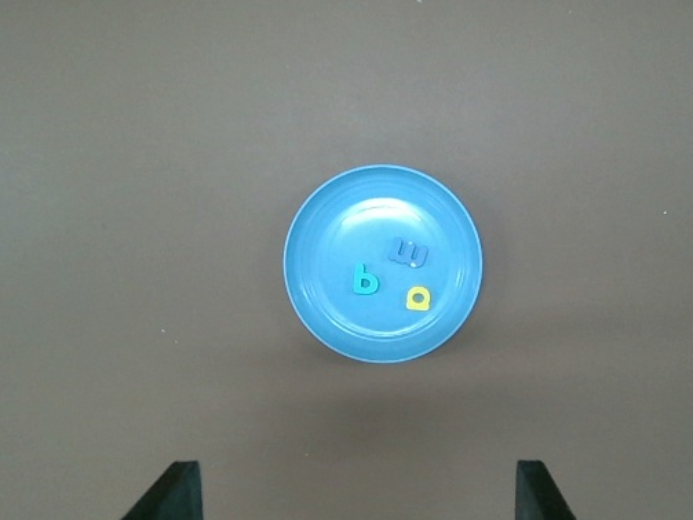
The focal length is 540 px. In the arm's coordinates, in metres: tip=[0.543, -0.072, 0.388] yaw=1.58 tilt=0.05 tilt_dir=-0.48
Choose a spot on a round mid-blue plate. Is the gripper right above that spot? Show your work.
Round mid-blue plate: pixel (382, 257)
Where the gripper would land: (392, 282)
Offset right in the image: about -0.011 m
Offset up in the image: about 0.026 m
Image right, in the arm's axes = (cos(yaw), sin(yaw)) = (cos(1.58), sin(1.58)) = (-0.009, 1.000)
Image up, in the arm's axes = (-sin(yaw), cos(yaw)) = (-1.000, -0.009)
Move = offset right * image right + offset up * image up = -0.011 * (-0.009, 1.000) + 0.026 * (-1.000, -0.009) = (-0.026, -0.011) m
Goal = tip + move = (0.543, -0.072) + (-0.026, -0.011) = (0.517, -0.083) m
Distance to move = sqrt((-0.026)^2 + (-0.011)^2) = 0.028 m
Lined up (within 0.02 m)? 0.028 >= 0.02, so no
